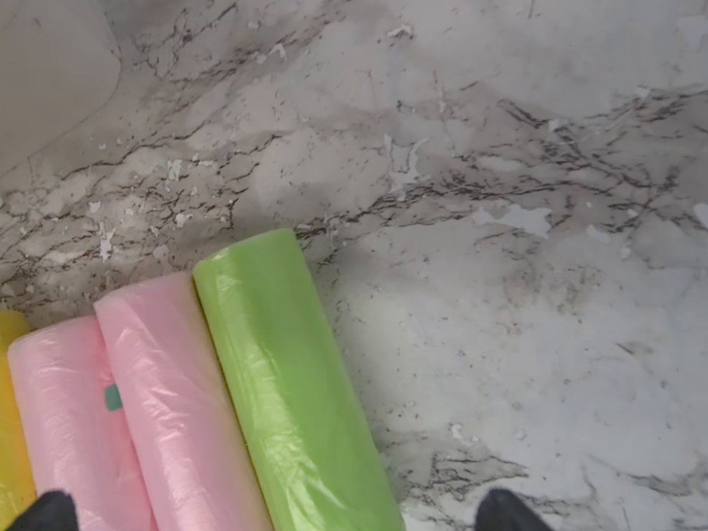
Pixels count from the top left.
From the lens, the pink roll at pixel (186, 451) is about 7.3 inches away.
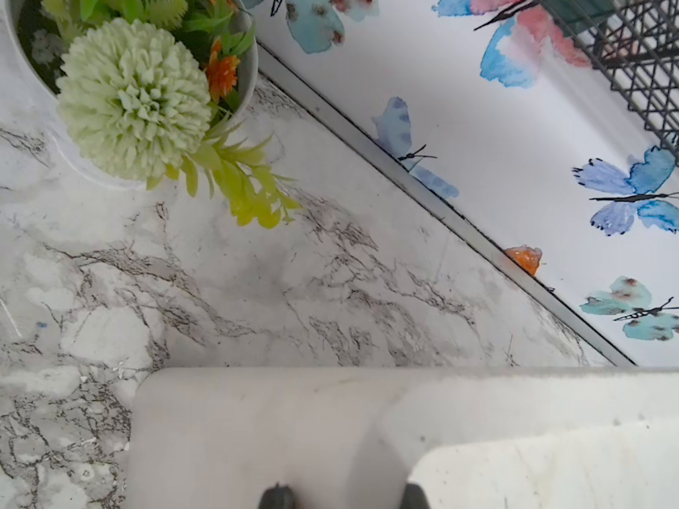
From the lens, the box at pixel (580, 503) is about 6.6 inches away.
